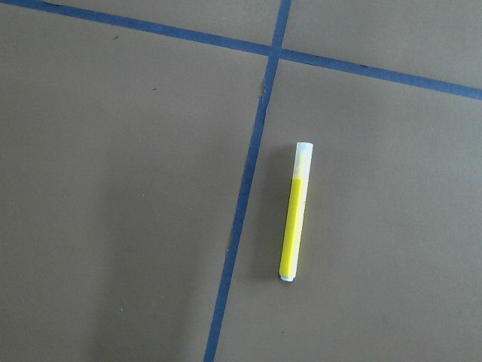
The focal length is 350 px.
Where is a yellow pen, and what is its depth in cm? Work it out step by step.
Pixel: (288, 264)
Endpoints: (286, 281), (305, 143)
Size in pixels = sqrt((305 - 286)^2 + (281 - 143)^2) = 139 px
Real size ≈ 13.2 cm
Depth = focal length * real size / size in pixels = 350 * 13.2 / 139 = 33.2 cm
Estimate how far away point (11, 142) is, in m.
0.347
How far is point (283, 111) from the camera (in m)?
0.344
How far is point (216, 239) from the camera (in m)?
0.342
